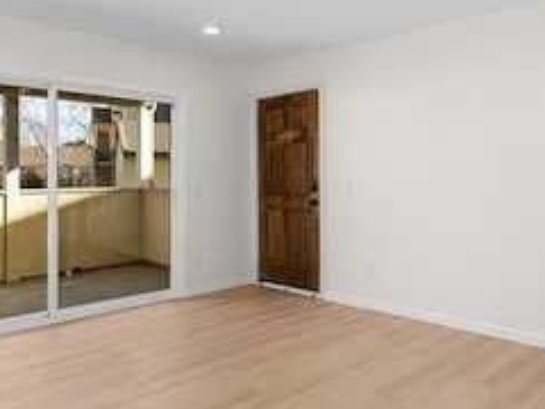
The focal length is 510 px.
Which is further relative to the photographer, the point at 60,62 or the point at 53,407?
the point at 60,62

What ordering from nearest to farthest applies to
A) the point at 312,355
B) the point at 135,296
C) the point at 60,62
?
1. the point at 312,355
2. the point at 60,62
3. the point at 135,296

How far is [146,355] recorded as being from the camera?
356 cm

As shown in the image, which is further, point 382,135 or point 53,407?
point 382,135

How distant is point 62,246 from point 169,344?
2627 mm

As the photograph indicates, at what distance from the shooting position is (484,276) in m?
3.90

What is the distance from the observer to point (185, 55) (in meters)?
5.13

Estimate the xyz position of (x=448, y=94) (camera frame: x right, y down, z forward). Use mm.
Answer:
(1425, -904, 4023)

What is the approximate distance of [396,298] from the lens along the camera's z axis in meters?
4.48

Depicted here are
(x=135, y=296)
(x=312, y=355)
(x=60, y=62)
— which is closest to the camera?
(x=312, y=355)

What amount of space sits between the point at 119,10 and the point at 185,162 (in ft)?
5.96

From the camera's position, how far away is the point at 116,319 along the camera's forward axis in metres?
4.46

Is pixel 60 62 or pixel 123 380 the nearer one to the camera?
pixel 123 380

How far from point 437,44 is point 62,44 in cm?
311

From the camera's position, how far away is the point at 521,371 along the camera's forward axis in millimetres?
3196

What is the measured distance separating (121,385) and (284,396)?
0.96 m

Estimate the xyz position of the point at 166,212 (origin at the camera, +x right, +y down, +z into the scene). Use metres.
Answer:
(-1.17, 0.06, 5.77)

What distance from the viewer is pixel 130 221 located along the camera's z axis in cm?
646

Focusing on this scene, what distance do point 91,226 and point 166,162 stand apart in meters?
1.46

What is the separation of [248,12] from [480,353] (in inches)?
115

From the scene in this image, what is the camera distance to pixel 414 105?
4.25 metres

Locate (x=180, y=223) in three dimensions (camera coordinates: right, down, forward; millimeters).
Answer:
(-919, 167, 5235)

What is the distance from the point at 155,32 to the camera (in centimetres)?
433
